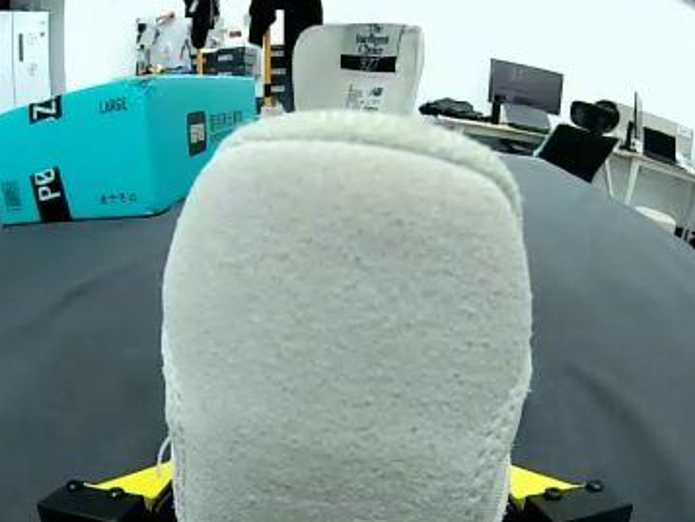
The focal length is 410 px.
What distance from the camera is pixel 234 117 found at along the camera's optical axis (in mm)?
623

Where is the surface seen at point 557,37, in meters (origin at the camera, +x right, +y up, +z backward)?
(1.694, 1.862, -2.675)

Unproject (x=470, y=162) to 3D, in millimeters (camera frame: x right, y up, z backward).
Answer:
(17, 14, -54)

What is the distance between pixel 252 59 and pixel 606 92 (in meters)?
2.824

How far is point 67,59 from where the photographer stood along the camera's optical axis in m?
2.491

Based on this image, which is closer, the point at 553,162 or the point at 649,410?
the point at 649,410

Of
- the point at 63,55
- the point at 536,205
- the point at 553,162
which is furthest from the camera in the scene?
the point at 63,55

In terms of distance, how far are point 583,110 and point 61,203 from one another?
234.4 centimetres

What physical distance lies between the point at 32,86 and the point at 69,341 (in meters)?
3.396

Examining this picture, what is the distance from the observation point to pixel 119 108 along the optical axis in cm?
36.5

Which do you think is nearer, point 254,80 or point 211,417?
point 211,417

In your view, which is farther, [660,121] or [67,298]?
[660,121]

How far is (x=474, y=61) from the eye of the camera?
2.848 m

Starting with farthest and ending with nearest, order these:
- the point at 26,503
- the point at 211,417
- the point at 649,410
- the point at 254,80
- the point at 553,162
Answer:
1. the point at 553,162
2. the point at 254,80
3. the point at 649,410
4. the point at 26,503
5. the point at 211,417

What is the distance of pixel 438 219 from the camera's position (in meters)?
0.052

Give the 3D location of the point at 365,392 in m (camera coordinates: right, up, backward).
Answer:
(0.002, -0.017, -0.051)

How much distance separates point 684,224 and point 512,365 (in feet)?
15.142

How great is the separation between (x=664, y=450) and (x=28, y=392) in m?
0.313

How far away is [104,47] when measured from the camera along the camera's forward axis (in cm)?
291.6

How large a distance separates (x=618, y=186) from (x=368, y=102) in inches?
137.23

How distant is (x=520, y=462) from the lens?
0.446 ft

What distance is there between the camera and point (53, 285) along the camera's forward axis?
0.869ft

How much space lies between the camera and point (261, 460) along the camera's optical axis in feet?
0.164
